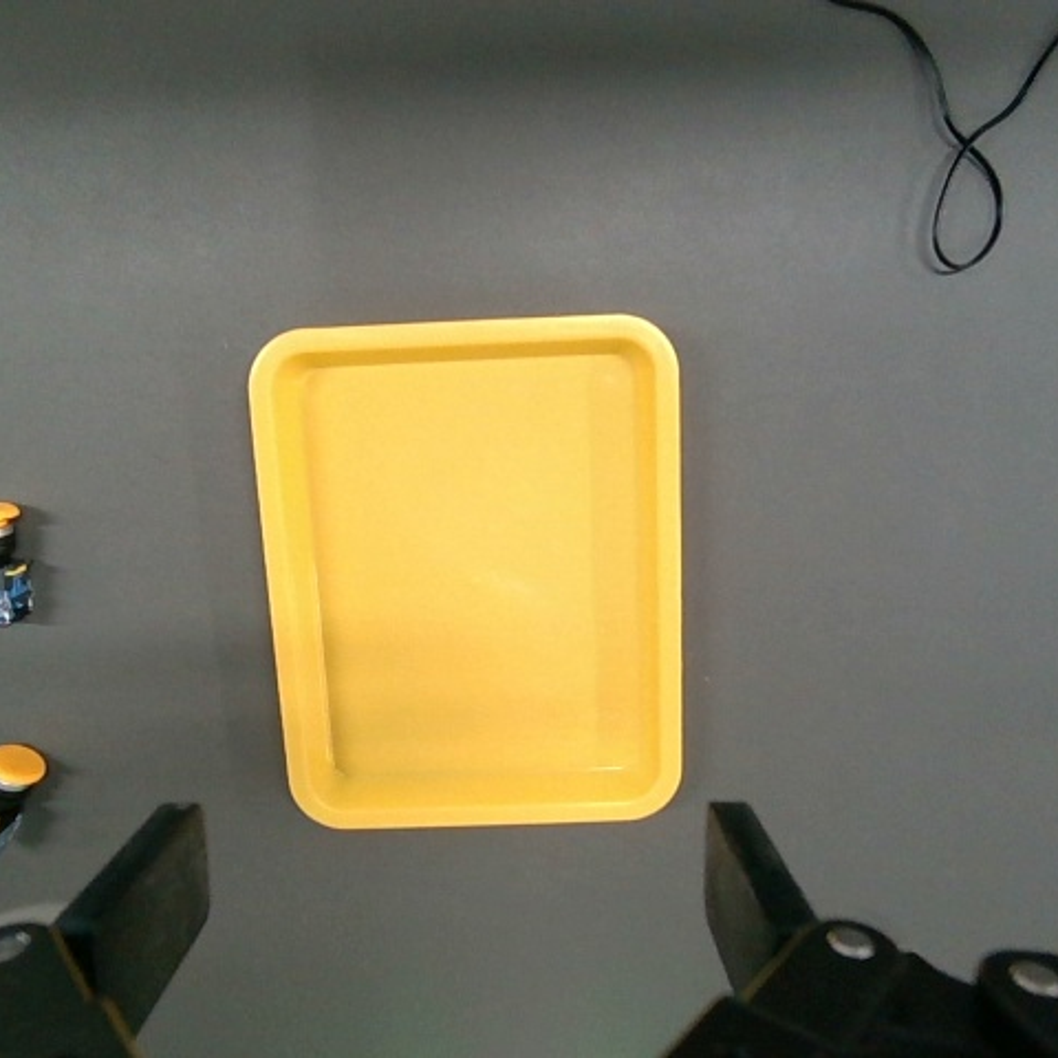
Would the yellow tray make it through a 100 mm-wide passage?
A) Yes B) No
B)
How far away from the viewer does the yellow tray sit?
A) 258 mm B) 563 mm C) 54 mm D) 118 mm
B)
Estimate how far from the lens the yellow button at pixel column 16, row 765 is.
A) 1061 mm B) 594 mm
B)
